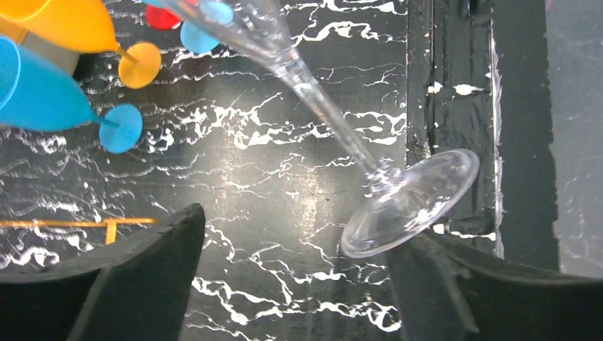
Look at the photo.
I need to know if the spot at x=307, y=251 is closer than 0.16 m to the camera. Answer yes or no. no
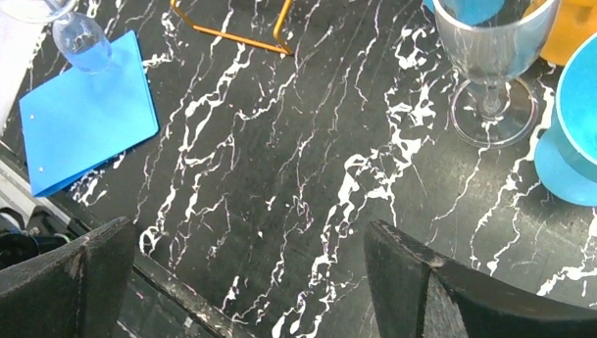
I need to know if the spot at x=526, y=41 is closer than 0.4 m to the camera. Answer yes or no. yes
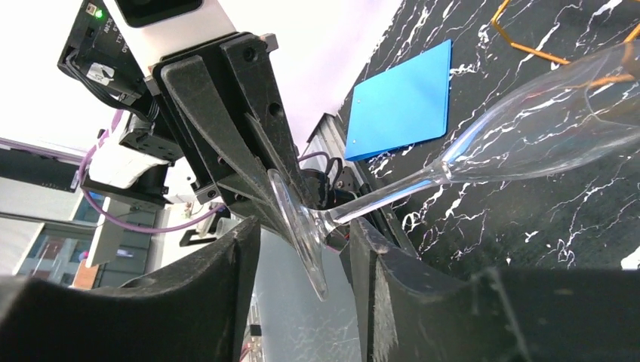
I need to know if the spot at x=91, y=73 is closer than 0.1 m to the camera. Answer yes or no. no
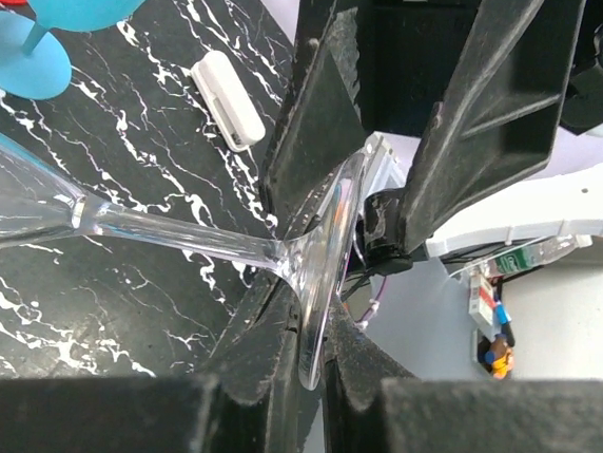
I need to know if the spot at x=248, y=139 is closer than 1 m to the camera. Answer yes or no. yes
